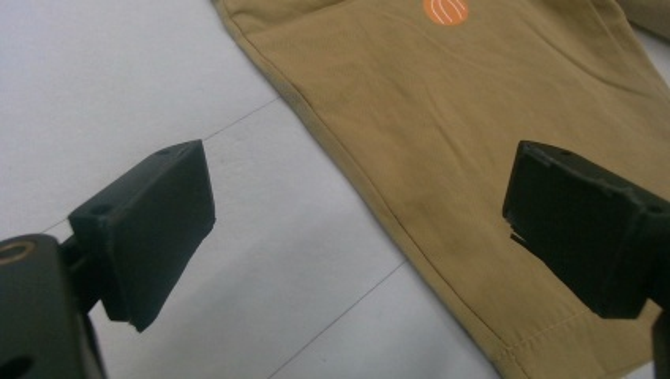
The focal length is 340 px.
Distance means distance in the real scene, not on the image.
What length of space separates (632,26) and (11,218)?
0.318 m

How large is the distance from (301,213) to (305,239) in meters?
0.011

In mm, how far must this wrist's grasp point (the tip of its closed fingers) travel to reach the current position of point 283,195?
42

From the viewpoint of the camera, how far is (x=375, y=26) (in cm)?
18.3

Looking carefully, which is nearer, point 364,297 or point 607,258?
point 607,258

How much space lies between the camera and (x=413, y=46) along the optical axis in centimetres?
17.8

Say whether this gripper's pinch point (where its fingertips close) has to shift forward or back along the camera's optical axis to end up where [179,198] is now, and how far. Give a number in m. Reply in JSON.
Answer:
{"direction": "back", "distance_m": 0.030}

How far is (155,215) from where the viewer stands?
2.73 inches

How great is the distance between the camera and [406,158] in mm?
150

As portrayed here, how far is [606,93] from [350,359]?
7.01 inches

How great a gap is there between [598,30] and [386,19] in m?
0.114

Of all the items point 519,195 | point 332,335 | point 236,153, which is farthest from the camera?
point 236,153

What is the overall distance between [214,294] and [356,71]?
0.392 feet

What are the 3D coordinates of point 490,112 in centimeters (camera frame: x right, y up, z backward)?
(7.4, 3.7, -16.3)

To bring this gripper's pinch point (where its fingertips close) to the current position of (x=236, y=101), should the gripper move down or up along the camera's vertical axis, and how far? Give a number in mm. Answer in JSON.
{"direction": "up", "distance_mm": 36}

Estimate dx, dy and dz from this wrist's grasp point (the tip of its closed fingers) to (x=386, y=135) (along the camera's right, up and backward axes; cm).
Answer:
(1.8, 2.0, -4.7)

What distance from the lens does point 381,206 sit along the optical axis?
0.462 ft

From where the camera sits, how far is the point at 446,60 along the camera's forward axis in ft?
0.575

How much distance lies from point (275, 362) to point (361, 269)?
0.143 feet

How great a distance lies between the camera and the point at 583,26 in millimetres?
185

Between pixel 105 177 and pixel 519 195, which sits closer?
pixel 519 195

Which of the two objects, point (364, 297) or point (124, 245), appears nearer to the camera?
point (124, 245)

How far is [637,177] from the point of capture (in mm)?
152

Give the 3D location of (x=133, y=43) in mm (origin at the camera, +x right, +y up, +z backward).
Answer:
(-101, 73, -170)

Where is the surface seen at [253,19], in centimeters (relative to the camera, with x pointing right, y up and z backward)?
(-4.3, 9.0, -18.0)

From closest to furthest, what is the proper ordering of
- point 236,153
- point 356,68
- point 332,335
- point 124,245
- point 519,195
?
1. point 124,245
2. point 519,195
3. point 332,335
4. point 236,153
5. point 356,68

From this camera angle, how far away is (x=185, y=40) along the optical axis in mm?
173
